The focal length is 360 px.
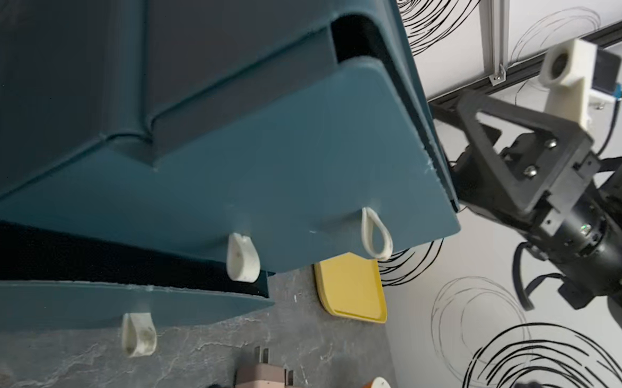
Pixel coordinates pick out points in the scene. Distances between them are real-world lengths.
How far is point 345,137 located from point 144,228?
0.349ft

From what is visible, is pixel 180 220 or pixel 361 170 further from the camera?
pixel 180 220

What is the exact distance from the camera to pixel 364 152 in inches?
4.76

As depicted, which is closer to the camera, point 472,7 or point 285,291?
point 285,291

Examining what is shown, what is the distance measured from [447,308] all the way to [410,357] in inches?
4.91

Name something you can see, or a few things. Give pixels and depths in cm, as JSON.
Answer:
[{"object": "dark teal plastic three-drawer chest", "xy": [251, 123], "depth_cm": 10.3}]

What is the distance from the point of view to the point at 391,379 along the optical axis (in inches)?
25.58

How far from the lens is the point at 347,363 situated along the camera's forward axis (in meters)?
0.517

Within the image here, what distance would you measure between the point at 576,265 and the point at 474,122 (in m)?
0.146

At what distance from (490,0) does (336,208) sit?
64.2 centimetres

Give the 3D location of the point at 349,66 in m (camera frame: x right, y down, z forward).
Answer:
(0.010, -0.029, 0.086)

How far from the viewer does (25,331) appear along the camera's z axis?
0.701 feet

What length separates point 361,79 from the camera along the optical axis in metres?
0.090

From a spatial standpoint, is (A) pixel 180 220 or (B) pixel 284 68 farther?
(A) pixel 180 220

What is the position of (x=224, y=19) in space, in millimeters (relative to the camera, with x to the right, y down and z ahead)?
(-24, -48, 112)

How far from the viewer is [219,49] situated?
4.27 inches

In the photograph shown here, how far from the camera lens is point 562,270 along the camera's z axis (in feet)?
0.856

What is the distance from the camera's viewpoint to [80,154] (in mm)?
122
